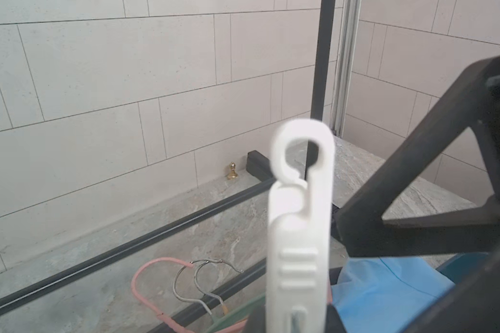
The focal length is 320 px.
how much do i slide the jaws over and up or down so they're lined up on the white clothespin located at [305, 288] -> Right by 0.2 cm and up by 3.0 cm
